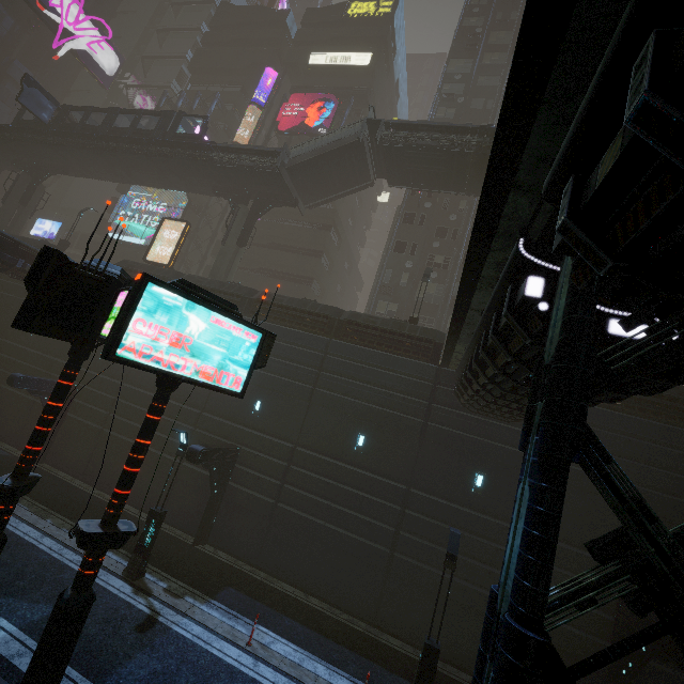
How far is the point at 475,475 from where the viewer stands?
15688 millimetres

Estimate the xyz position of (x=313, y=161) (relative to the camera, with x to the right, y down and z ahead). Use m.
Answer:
(-2.03, -12.90, 24.50)

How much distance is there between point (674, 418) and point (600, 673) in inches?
416

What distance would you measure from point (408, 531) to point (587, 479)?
796 cm

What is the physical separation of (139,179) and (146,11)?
52.6 m

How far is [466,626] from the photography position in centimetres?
1423

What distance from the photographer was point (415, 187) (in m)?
26.3

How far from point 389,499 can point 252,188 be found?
25.0 metres

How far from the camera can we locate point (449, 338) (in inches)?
511

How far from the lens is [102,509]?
57.3ft

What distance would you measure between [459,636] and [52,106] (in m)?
48.5

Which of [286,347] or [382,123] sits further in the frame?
[382,123]

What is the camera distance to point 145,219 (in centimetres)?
3912

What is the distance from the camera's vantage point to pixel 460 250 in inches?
1147

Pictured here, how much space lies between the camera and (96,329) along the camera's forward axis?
6.64 meters

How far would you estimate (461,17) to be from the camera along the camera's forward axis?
3550 centimetres

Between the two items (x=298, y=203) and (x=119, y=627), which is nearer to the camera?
(x=119, y=627)

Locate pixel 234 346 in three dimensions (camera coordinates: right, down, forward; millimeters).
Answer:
(-2164, 97, 6891)

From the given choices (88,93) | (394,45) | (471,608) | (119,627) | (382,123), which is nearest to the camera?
(119,627)

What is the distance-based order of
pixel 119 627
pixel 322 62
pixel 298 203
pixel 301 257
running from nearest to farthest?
pixel 119 627 < pixel 298 203 < pixel 301 257 < pixel 322 62

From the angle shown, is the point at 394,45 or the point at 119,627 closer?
the point at 119,627

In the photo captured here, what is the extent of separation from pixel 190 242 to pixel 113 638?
35.6 meters

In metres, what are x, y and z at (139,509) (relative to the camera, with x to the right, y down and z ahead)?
(-11.12, 9.19, 18.78)
